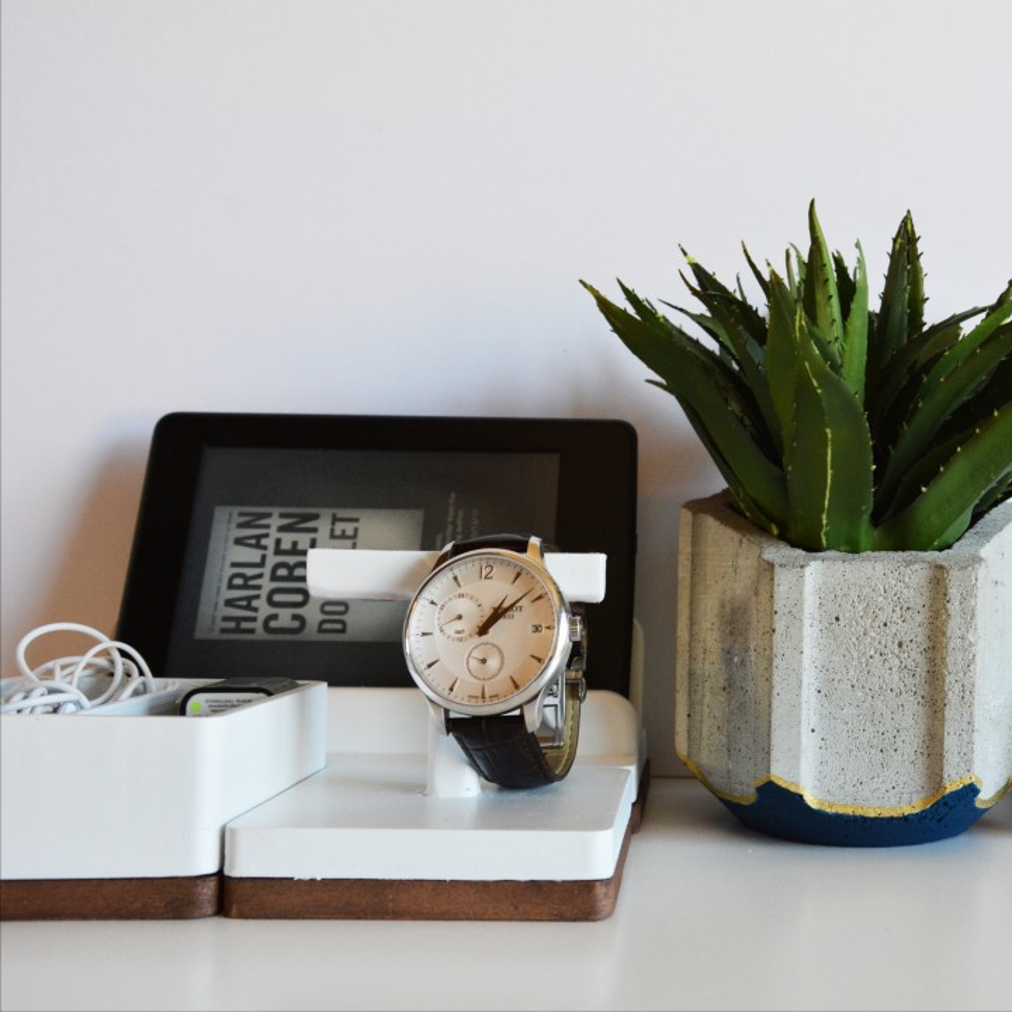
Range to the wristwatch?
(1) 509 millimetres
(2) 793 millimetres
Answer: 1
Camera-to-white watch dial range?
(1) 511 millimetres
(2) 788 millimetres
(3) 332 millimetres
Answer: 1
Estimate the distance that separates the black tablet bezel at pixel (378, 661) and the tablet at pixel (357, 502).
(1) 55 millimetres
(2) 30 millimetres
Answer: 1
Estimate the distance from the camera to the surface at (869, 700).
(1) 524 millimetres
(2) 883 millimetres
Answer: 1
